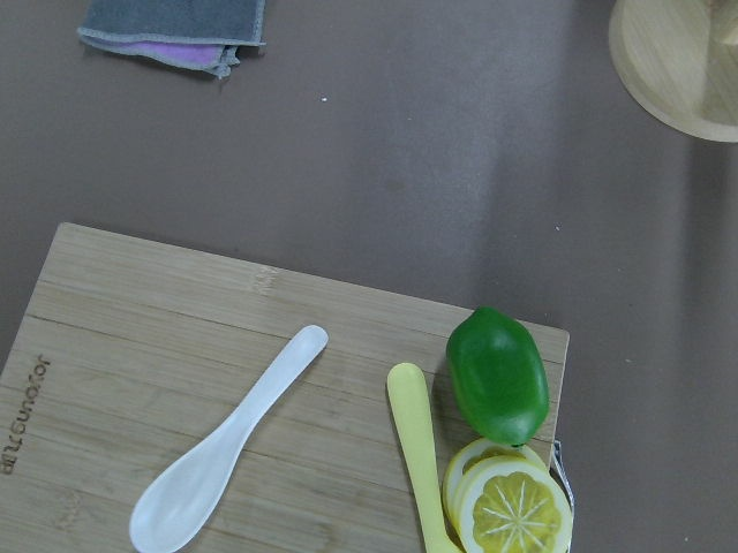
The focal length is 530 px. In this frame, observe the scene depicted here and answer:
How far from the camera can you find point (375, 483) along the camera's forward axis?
0.301 metres

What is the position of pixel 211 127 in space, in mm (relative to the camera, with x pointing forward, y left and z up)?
(377, 112, 104)

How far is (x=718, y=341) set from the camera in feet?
1.064

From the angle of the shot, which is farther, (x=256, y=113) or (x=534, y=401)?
(x=256, y=113)

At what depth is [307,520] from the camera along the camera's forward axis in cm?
29.8

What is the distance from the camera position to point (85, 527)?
0.994 ft

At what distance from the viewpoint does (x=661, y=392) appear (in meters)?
0.319

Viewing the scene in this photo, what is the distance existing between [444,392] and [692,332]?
159 mm

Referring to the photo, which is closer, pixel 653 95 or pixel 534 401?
pixel 534 401

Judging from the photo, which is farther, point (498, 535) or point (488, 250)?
point (488, 250)

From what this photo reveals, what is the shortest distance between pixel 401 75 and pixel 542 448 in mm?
264

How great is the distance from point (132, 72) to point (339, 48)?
0.502ft

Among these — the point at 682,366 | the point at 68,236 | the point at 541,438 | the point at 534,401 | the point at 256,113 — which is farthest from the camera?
the point at 256,113

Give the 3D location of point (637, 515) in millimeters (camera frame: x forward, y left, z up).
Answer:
(303, -152, -137)

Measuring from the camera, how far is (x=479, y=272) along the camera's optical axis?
1.123 ft

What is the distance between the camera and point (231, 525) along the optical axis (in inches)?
11.78

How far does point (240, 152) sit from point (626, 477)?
31.9 cm

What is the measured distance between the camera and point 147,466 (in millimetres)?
310

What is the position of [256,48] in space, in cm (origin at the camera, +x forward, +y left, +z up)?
(39.0, 8.3, 16.6)

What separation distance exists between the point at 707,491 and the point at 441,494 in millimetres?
155

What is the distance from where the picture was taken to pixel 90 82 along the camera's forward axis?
39.0 centimetres

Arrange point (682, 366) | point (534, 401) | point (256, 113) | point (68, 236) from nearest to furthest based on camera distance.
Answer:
point (534, 401), point (682, 366), point (68, 236), point (256, 113)

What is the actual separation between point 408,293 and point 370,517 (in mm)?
134
